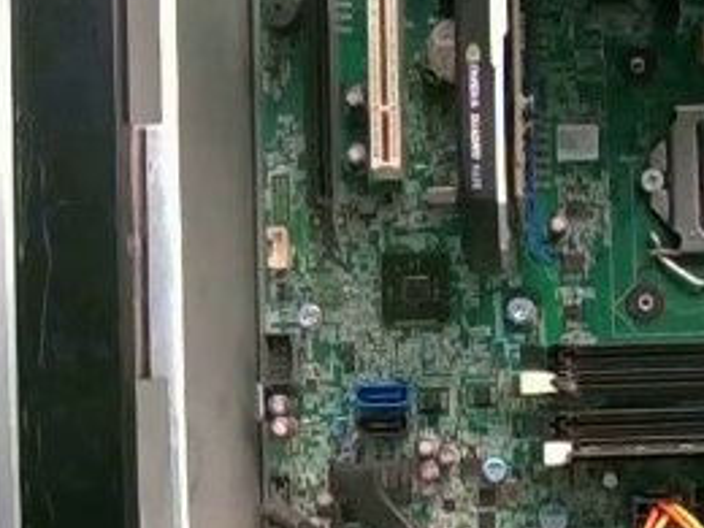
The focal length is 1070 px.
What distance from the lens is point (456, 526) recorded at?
0.325 m

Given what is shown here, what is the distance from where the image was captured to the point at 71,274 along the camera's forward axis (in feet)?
0.623

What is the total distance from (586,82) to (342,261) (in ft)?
0.312

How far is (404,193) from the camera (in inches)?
13.59

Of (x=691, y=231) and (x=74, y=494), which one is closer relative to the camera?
(x=74, y=494)

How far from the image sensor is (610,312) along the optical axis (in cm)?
33.0

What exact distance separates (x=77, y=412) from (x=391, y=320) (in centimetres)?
16.4

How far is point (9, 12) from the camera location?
199 mm

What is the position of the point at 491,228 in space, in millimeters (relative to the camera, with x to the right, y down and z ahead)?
(35, -9, 272)

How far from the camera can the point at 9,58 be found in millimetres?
199

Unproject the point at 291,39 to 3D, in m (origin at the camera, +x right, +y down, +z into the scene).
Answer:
(-0.018, -0.070, 0.358)

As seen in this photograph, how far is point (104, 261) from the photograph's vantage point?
0.190 meters

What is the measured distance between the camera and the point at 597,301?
13.02 inches

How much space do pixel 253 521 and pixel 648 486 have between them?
123 mm

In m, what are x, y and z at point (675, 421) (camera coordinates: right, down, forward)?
(0.097, 0.047, 0.311)

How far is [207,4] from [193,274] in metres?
0.078

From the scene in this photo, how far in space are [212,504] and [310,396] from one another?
0.188ft

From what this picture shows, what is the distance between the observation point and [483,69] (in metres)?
0.275

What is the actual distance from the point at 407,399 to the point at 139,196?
15.1 cm

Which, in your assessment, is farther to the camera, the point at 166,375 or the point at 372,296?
the point at 372,296

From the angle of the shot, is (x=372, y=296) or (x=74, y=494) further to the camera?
(x=372, y=296)
